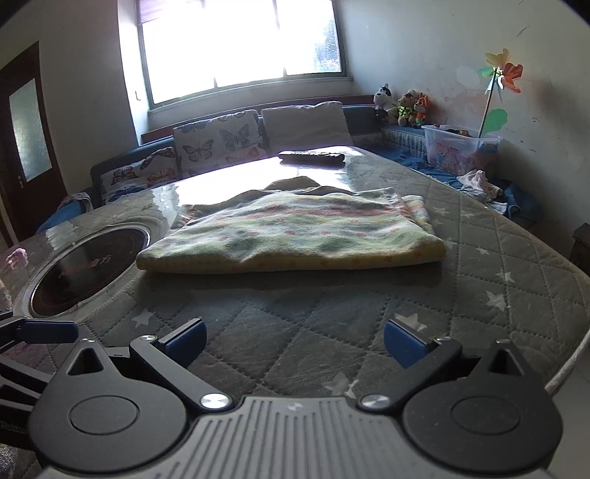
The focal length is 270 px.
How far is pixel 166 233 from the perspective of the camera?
15.04 inches

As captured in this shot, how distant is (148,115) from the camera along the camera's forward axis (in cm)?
210.9

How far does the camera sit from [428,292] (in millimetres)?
225

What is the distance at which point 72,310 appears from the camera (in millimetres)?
261

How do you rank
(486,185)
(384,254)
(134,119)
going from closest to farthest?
(384,254) < (486,185) < (134,119)

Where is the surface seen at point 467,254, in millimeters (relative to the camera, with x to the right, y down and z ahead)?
(186, -2, 255)

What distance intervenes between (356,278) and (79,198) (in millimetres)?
1986

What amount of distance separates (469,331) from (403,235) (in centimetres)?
12.5

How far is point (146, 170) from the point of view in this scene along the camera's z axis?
1644mm

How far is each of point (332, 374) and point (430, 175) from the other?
4.716 ft

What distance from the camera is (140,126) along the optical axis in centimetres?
183.8

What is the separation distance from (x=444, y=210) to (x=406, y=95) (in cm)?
187.7

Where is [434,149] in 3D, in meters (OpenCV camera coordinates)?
(0.814, -0.622, 1.362)

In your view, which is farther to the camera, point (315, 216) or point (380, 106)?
point (380, 106)

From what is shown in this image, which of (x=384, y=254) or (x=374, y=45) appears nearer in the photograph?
(x=384, y=254)

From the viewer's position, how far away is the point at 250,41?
2134 mm

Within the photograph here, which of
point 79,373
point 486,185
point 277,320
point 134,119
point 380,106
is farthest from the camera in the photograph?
point 380,106

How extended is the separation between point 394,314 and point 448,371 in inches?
5.49

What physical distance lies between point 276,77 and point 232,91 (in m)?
0.512

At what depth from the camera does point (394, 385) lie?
0.207ft

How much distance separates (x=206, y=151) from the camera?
1699mm

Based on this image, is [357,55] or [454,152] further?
[357,55]

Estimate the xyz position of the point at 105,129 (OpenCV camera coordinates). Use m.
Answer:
(-1.478, -0.992, 1.599)
